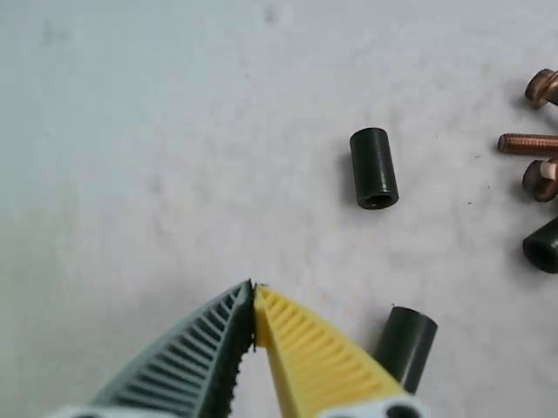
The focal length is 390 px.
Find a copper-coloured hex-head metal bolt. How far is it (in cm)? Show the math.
Location: (541, 91)
Edge pixels: (541, 70), (541, 106)
Apparent size = 106 − 70 = 36 px
Real size ≈ 1.7 cm
Depth = focal length × real size ÷ apparent size = 390 × 1.7 ÷ 36 = 18.4 cm
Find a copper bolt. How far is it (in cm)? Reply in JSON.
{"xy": [526, 144], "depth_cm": 18.5}
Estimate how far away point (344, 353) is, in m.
0.094
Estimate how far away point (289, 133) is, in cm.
19.9
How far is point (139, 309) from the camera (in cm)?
16.6
